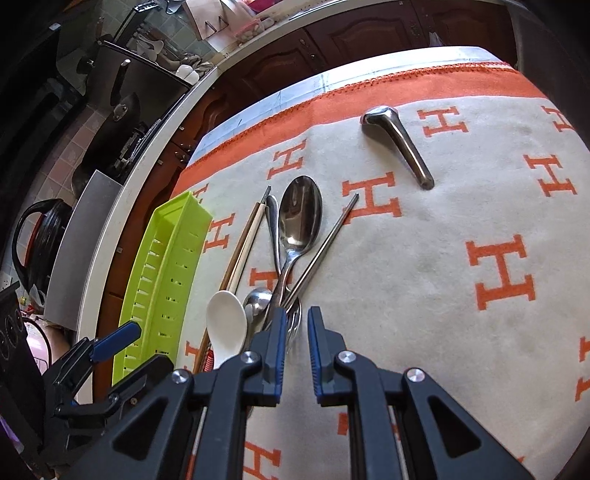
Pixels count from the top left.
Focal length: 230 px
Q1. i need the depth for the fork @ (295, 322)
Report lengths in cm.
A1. 15.8 cm

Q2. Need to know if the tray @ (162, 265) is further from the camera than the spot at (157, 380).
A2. yep

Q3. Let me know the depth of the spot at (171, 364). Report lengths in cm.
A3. 11.9 cm

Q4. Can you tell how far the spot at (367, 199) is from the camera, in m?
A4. 0.167 m

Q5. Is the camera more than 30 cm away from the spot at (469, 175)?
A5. nope

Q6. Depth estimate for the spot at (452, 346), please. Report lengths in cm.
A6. 9.8 cm

